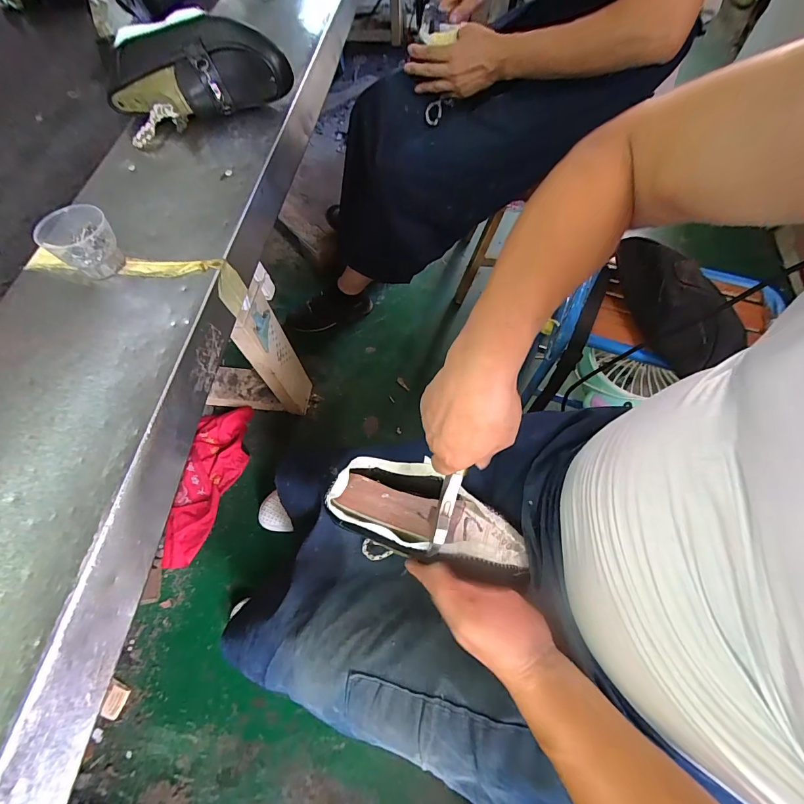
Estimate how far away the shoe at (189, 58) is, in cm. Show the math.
Opposite edges: (109, 64), (292, 70)
Actual size across the view ≈ 24.1 cm
Size in the image = √((292 - 109)² + (70 - 64)²) = 183 px
Focal length ≈ 380 px
Depth = focal length × actual size / size in the image = 380 × 24.1 / 183 = 50.0 cm
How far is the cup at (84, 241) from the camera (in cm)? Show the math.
Opposite edges: (44, 217), (122, 267)
Actual size across the view ≈ 9.6 cm
Size in the image = √((122 - 44)² + (267 - 217)²) = 93 px
Depth = focal length × actual size / size in the image = 380 × 9.6 / 93 = 39.2 cm
